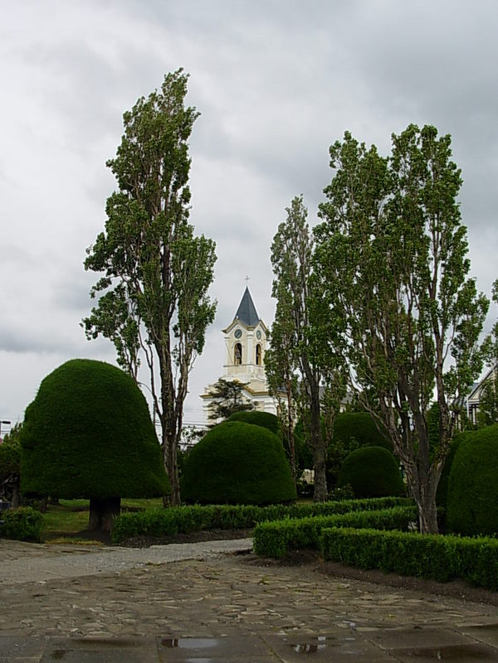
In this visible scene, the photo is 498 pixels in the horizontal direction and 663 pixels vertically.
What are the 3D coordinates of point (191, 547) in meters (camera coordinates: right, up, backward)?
(-1.14, -4.26, -13.41)

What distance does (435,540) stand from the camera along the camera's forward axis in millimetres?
8867

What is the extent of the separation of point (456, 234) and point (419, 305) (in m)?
1.46

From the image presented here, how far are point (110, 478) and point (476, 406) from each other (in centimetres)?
2015

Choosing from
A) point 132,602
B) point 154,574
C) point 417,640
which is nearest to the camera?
point 417,640

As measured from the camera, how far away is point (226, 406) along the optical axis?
153 feet

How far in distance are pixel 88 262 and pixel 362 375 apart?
9320 mm

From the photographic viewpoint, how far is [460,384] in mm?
12109

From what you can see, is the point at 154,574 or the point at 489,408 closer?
the point at 154,574

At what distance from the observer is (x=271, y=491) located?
57.9 feet

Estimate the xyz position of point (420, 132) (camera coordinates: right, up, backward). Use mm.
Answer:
(3302, 3845, -13117)

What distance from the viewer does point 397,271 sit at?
12.8 metres

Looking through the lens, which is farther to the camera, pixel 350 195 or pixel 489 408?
pixel 489 408

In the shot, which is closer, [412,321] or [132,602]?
[132,602]

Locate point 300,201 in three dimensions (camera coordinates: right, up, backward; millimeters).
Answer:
(1863, 4665, -24453)

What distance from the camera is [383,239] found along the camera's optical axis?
12781 millimetres

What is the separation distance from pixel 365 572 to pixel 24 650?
572cm

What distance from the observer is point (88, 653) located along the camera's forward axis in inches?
195

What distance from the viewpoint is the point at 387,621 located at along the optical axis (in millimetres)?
6430

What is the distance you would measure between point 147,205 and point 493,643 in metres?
15.2

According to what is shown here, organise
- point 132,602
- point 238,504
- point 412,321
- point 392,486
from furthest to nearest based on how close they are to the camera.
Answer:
1. point 392,486
2. point 238,504
3. point 412,321
4. point 132,602

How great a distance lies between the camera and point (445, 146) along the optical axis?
42.5 feet

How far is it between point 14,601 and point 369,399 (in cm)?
853
